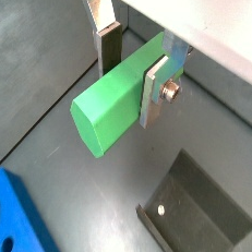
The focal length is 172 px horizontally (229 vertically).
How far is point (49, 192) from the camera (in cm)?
31.7
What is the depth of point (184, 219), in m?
0.263
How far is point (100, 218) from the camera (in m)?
0.288
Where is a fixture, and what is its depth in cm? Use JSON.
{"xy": [193, 214], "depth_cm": 26.4}
